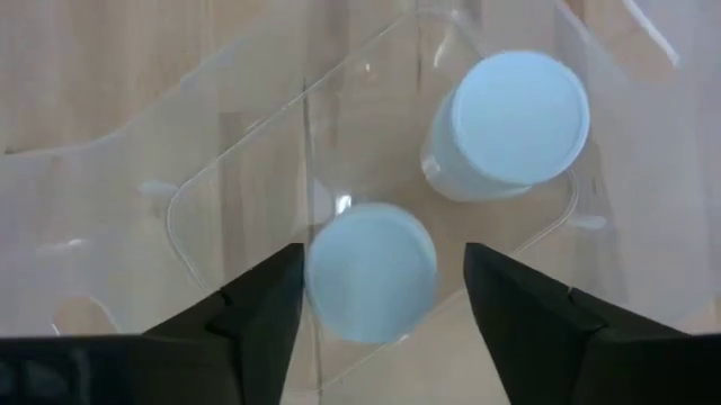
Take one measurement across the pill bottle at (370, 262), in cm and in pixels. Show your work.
True size: about 4.5 cm
Edge pixels: (370, 203), (370, 342)
Apparent size = 342 - 203 = 139 px
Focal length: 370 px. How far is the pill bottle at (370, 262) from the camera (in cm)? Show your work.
Depth = focal length * true size / apparent size = 370 * 4.5 / 139 = 12.0 cm
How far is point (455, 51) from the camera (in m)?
0.17
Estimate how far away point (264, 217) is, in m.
0.18
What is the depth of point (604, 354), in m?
0.06
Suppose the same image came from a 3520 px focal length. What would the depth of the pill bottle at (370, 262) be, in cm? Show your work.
Depth = focal length * true size / apparent size = 3520 * 4.5 / 139 = 114.0 cm
